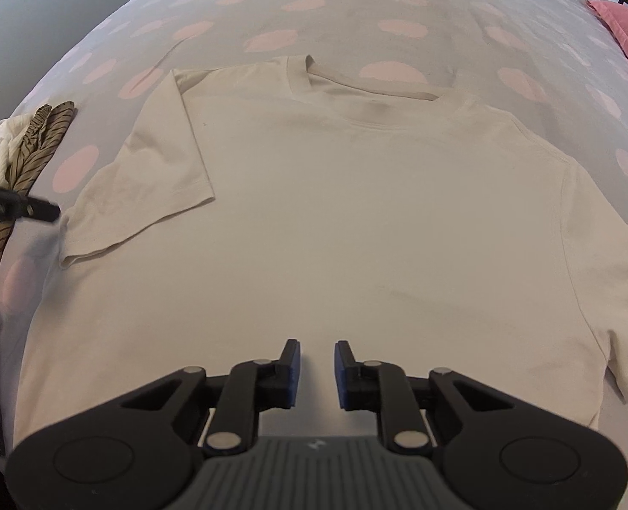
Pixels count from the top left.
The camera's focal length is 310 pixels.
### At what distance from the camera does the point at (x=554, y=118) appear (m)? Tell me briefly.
Along the camera's viewing axis, the point at (x=554, y=118) is 0.269 metres out.

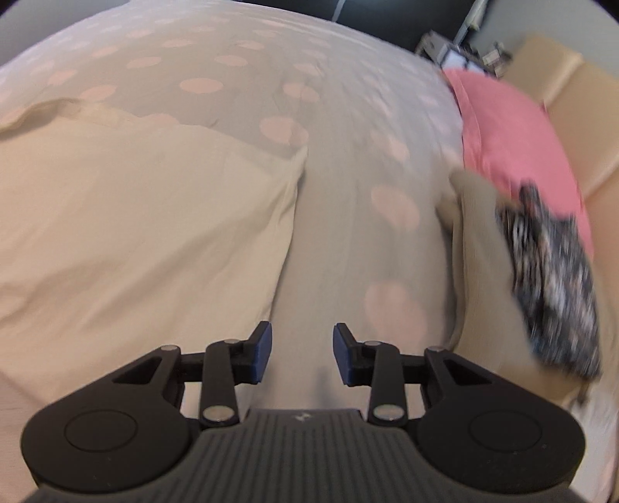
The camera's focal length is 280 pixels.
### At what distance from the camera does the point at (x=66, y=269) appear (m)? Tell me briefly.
Along the camera's viewing axis, the point at (x=66, y=269) is 0.187 metres out.

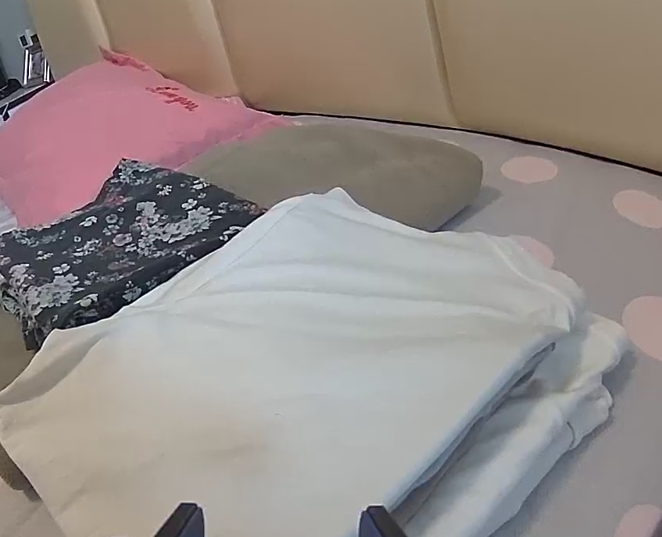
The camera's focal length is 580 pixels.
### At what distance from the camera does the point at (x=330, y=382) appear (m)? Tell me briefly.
Along the camera's viewing axis, the point at (x=330, y=382) is 0.330 metres out.

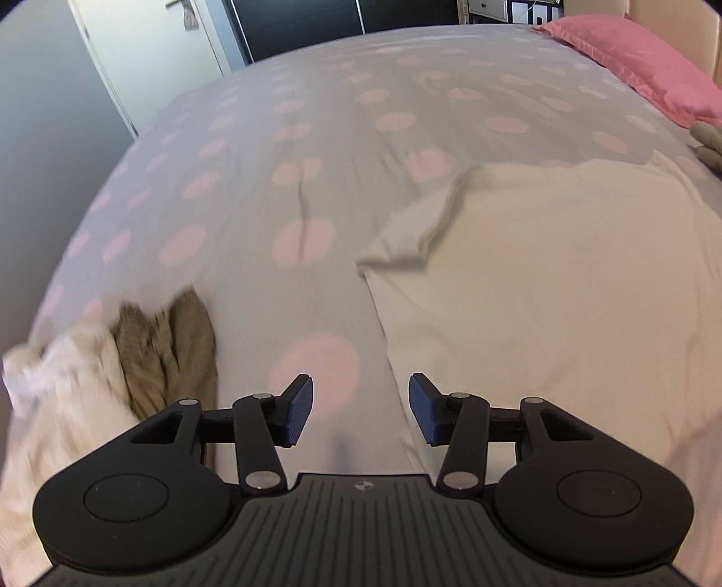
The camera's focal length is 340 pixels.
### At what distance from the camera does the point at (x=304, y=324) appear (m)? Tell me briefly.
Along the camera's viewing axis, the point at (x=304, y=324) is 0.288 metres out.

